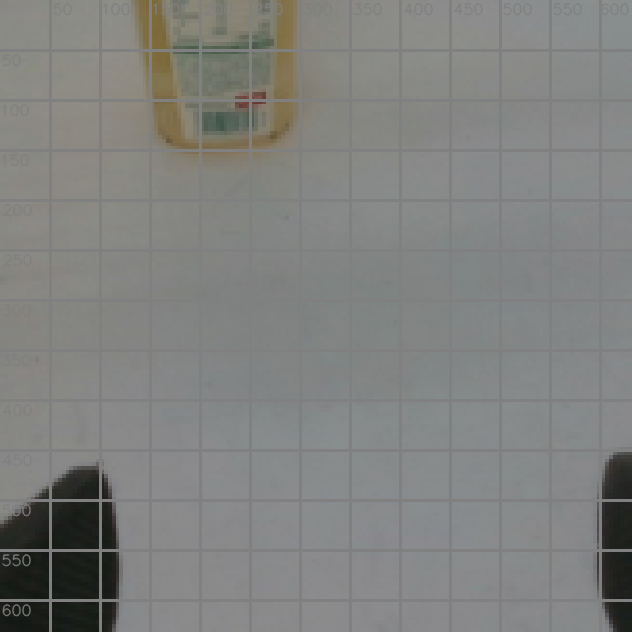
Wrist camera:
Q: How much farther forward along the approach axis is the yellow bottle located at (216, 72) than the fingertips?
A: Around 21.0 cm.
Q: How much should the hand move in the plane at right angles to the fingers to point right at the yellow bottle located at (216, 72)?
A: 4.6 cm to the left; 4.6 cm up.
